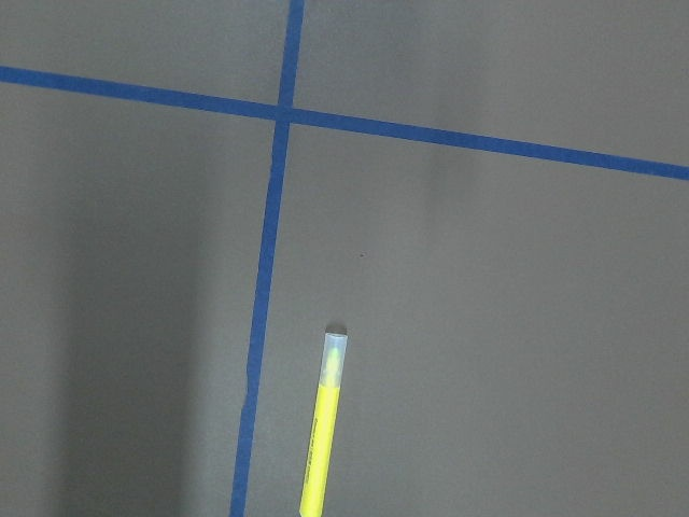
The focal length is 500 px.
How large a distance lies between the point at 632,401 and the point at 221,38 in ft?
1.323

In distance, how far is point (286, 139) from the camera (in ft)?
1.131

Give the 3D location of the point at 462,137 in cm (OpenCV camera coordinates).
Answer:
(8.4, -8.6, 35.7)

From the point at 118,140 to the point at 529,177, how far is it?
28.9cm

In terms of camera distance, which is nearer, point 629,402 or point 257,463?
point 257,463

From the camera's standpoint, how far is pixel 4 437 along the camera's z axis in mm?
336

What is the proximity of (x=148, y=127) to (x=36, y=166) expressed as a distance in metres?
0.078

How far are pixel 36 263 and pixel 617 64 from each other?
1.429ft

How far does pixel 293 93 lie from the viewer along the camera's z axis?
0.344 m

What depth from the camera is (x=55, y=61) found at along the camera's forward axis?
0.327 meters

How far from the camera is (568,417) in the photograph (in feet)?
1.237

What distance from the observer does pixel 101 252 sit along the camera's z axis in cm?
33.6

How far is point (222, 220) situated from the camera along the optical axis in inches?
13.51

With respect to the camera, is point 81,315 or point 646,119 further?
point 646,119

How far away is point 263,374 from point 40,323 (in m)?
0.154

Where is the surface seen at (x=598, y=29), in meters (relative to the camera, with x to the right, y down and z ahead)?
(0.186, -0.167, 0.363)

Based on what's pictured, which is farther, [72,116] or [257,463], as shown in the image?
[257,463]

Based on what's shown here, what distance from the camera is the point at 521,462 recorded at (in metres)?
0.375

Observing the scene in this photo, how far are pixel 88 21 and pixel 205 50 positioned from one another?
7.7 centimetres

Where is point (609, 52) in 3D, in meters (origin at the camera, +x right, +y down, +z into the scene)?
(0.195, -0.151, 0.365)

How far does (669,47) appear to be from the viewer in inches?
14.55
